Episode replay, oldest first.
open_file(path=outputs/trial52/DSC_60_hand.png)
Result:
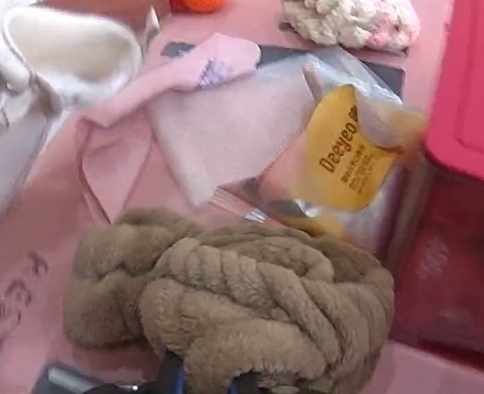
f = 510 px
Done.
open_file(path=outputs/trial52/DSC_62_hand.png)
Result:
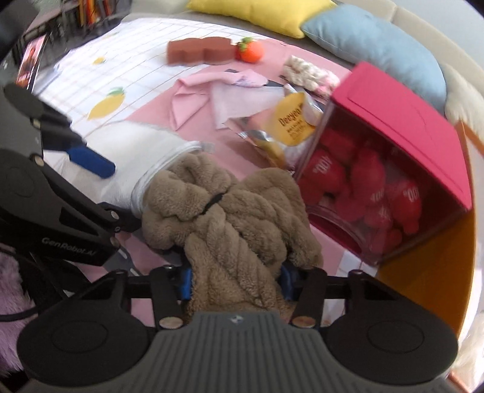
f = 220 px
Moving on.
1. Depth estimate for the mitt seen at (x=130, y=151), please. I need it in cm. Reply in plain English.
The picture puts the mitt seen at (x=130, y=151) at a depth of 19.5 centimeters.
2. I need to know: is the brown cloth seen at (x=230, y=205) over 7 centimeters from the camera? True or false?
true
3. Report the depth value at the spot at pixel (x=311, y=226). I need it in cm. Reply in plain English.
The spot at pixel (x=311, y=226) has a depth from the camera of 19.7 centimeters.
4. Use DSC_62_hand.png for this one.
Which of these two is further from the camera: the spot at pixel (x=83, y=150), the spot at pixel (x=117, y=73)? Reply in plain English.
Ranking the spot at pixel (x=83, y=150) and the spot at pixel (x=117, y=73) by depth, the farther comes out as the spot at pixel (x=117, y=73).
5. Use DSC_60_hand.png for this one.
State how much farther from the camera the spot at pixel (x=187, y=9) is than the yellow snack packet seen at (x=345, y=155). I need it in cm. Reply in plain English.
The depth offset of the spot at pixel (x=187, y=9) relative to the yellow snack packet seen at (x=345, y=155) is 15.0 centimeters.
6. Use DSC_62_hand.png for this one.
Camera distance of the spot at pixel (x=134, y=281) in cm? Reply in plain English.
Measured from the camera, the spot at pixel (x=134, y=281) is 8.0 centimeters away.
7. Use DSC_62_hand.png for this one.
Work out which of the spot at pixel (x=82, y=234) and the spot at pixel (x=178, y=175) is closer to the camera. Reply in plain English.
Of the spot at pixel (x=82, y=234) and the spot at pixel (x=178, y=175), the camera is closer to the spot at pixel (x=82, y=234).
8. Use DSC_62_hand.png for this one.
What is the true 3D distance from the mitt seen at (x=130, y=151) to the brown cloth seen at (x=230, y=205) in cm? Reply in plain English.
From the mitt seen at (x=130, y=151) to the brown cloth seen at (x=230, y=205) it is 13.0 centimeters.
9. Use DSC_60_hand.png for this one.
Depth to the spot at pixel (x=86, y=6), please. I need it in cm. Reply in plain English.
Seen from the camera, the spot at pixel (x=86, y=6) lies at a depth of 37.1 centimeters.
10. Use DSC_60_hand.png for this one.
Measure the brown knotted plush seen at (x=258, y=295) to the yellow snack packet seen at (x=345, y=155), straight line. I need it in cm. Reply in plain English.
distance from the brown knotted plush seen at (x=258, y=295) to the yellow snack packet seen at (x=345, y=155) is roughly 13.8 centimeters
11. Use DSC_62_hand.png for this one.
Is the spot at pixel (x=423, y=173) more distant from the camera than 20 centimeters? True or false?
false
